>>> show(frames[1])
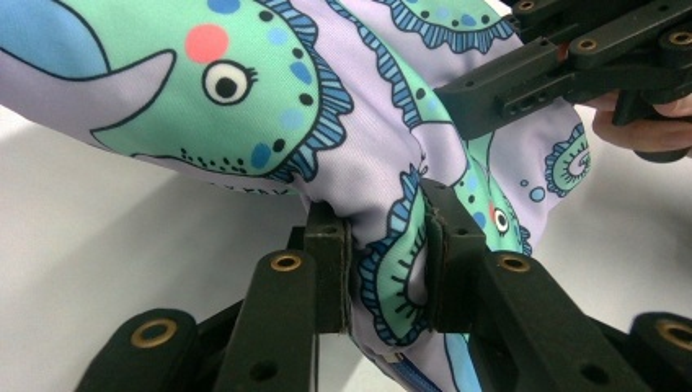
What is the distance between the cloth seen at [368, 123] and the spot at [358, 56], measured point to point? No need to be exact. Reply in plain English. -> I'd say 19 millimetres.
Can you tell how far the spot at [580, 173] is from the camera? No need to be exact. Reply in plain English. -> 146 millimetres, roughly.
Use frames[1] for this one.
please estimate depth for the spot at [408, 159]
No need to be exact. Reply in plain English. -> The camera is 82 millimetres from the spot at [408, 159].
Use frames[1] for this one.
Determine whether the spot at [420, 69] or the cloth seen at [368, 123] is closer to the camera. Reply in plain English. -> Should be the cloth seen at [368, 123].
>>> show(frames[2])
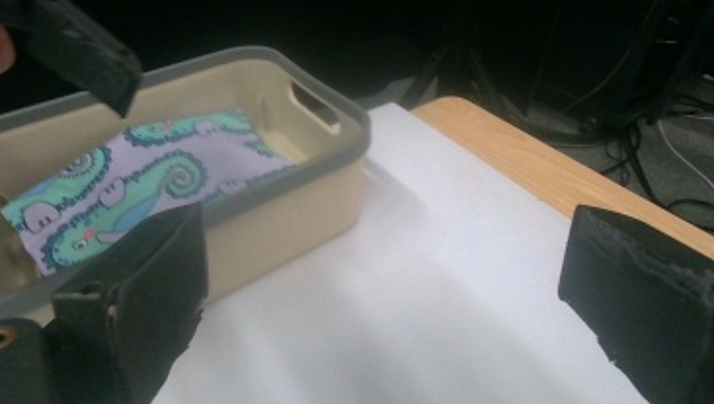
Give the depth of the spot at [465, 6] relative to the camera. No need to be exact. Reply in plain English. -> It's 1230 millimetres away.
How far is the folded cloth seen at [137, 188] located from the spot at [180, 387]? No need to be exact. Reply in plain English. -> They're about 144 millimetres apart.
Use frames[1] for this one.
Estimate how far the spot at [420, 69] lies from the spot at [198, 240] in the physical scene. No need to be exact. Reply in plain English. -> 132 millimetres or so.
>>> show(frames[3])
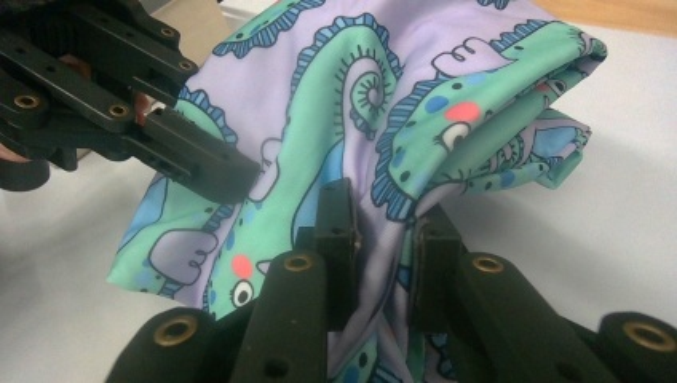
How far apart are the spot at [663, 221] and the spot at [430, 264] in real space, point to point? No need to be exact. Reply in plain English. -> The distance is about 163 millimetres.
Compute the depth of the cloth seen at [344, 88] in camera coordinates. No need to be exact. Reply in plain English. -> It's about 92 millimetres away.
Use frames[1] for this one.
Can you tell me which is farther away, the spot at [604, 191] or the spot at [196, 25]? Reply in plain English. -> My answer is the spot at [604, 191].
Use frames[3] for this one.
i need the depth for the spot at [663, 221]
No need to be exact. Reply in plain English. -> Close to 166 millimetres.
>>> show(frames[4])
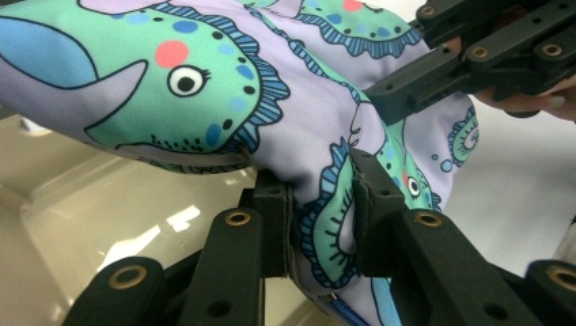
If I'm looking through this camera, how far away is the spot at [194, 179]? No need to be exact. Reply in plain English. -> Its depth is about 282 millimetres.
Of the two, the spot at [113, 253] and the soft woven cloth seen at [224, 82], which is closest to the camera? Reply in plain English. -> The soft woven cloth seen at [224, 82] is in front.
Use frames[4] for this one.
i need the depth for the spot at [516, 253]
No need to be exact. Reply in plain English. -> Around 304 millimetres.
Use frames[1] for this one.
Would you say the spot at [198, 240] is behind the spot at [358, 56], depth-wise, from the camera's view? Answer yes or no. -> yes
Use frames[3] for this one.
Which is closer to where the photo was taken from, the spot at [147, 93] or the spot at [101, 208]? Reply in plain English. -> The spot at [147, 93] is nearer.
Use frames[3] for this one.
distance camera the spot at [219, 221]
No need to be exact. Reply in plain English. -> 119 millimetres, roughly.
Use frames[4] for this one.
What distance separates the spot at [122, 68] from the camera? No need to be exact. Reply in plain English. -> About 67 millimetres from the camera.
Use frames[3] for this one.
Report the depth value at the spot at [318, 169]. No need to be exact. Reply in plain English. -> The depth is 92 millimetres.
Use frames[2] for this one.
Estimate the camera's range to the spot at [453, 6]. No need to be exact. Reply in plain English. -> I'd say 1252 millimetres.
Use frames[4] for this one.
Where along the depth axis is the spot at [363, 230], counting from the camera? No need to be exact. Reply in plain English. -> Depth: 77 millimetres.
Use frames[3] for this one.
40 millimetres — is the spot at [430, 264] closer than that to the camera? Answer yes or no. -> no
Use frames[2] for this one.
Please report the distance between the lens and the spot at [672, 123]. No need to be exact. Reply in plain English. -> Its depth is about 1554 millimetres.
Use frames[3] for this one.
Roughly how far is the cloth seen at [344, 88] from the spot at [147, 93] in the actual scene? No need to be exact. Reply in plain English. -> approx 99 millimetres
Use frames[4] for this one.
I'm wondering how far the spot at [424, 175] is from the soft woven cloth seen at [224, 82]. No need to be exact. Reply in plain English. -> ~106 millimetres
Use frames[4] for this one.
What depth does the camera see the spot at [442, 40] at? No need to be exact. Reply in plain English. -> Roughly 148 millimetres from the viewpoint.
